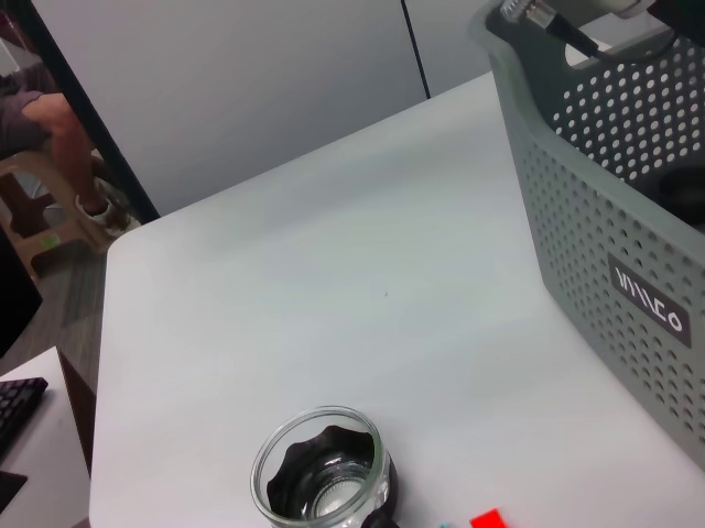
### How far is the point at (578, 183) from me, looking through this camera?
31.1 cm

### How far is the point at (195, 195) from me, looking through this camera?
86.5 cm

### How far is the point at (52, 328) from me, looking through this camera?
216.6 cm

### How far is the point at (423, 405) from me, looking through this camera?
42.2 cm

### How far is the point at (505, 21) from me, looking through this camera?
38.3 cm

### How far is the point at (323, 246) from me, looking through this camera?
59.9 cm

